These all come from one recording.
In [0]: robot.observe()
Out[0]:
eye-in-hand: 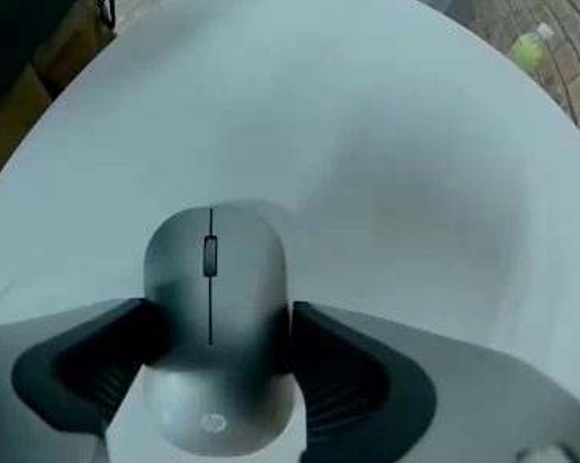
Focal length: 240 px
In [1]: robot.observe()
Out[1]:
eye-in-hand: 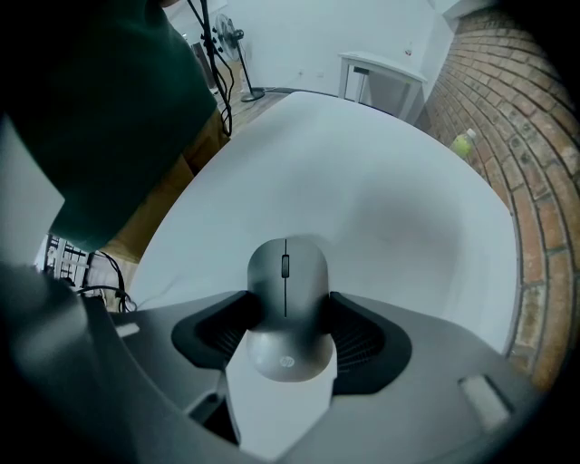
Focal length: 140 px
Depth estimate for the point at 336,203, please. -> 0.128 meters
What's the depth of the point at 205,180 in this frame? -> 0.155 meters
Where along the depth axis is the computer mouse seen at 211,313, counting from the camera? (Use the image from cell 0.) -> 0.085 meters
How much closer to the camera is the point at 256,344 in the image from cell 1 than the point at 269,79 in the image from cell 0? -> 0.053 meters
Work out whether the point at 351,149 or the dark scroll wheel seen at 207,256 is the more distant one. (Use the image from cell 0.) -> the point at 351,149
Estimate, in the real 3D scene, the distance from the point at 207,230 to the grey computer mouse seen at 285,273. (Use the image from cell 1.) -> 0.098 meters
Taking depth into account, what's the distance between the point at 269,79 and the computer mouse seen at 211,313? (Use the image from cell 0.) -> 0.134 meters
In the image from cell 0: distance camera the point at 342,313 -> 0.086 meters
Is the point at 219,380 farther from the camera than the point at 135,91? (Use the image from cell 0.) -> nope
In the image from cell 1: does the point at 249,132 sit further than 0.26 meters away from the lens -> nope
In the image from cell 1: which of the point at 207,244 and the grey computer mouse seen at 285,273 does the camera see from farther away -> the point at 207,244
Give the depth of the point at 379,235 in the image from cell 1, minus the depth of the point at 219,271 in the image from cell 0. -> 0.024 meters
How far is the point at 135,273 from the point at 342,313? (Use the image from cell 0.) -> 0.094 meters
